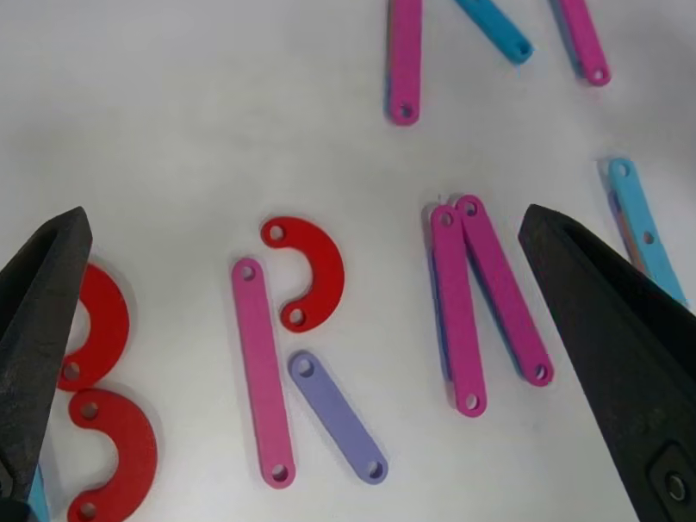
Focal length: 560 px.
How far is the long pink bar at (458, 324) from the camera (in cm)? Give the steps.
Actual size ≈ 13.1 cm
Edge pixels: (442, 205), (472, 416)
Apparent size = √((472 - 442)² + (416 - 205)²) = 213 px
Distance from the camera = focal length × actual size / apparent size = 560 × 13.1 / 213 = 34.4 cm
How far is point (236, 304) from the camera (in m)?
0.319
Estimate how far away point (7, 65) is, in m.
0.313
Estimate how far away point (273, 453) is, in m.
0.307
